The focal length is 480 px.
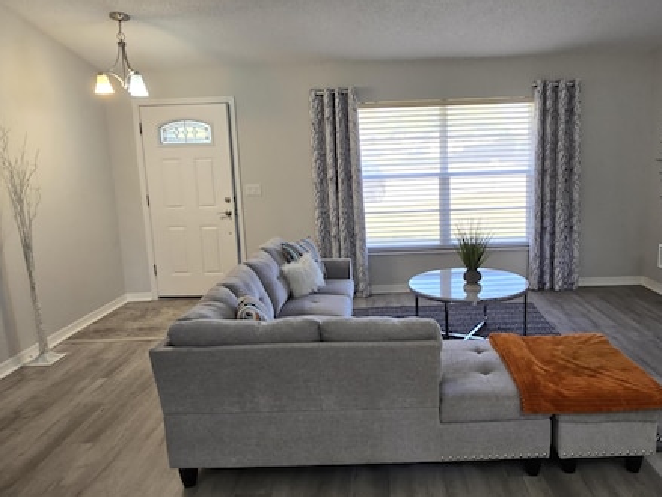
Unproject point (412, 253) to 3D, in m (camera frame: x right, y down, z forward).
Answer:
(0.91, 0.05, 5.26)

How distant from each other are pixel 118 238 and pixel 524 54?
15.6ft

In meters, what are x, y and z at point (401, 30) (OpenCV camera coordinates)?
(0.64, -1.94, 4.18)

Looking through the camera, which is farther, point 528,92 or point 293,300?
point 528,92

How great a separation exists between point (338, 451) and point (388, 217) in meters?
3.32

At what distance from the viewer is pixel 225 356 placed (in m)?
2.21

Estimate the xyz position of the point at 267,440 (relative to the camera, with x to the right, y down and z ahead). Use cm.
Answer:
(-28, 87, 229)

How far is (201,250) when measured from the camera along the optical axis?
5.49 meters

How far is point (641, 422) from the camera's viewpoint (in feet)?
6.81

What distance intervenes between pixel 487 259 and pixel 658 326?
1790 millimetres

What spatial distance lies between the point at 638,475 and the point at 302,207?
3886 mm

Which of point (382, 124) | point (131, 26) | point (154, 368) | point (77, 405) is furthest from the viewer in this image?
point (382, 124)

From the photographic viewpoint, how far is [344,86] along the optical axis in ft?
16.3

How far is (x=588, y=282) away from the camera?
5.11 m

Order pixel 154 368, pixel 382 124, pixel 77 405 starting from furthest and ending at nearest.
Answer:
1. pixel 382 124
2. pixel 77 405
3. pixel 154 368

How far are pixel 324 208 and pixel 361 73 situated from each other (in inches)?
57.7

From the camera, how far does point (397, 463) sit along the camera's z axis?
2314mm

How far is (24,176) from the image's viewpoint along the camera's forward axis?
4.15 meters

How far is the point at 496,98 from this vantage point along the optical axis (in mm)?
4853

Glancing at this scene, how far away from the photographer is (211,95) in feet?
17.0

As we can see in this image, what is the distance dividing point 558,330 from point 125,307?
4327mm

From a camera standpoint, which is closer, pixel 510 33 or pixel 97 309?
pixel 510 33

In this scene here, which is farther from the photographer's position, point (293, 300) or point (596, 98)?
point (596, 98)
